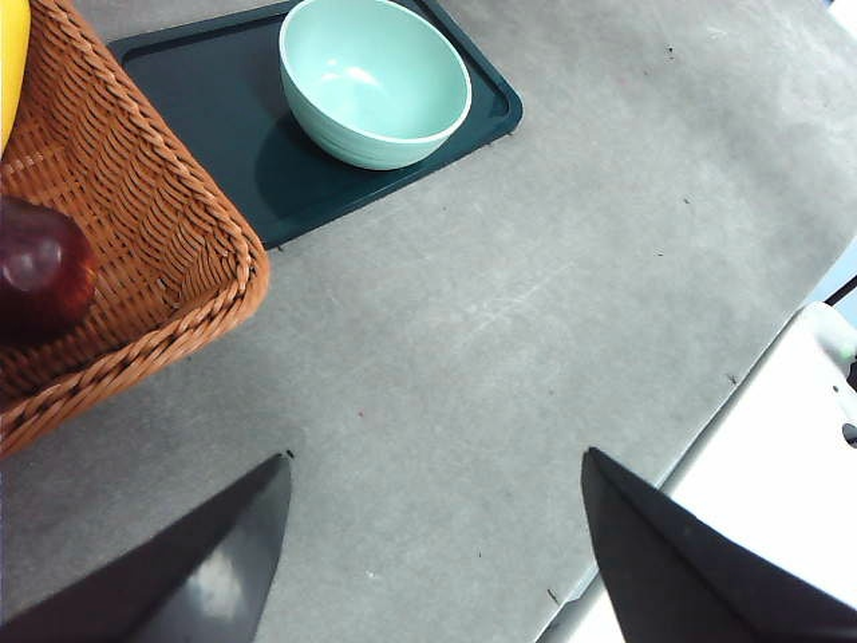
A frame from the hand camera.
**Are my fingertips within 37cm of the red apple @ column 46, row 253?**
yes

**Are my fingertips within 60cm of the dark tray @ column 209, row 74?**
yes

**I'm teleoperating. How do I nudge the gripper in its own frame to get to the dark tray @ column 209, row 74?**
left by 14.9cm / up by 8.3cm / forward by 32.1cm

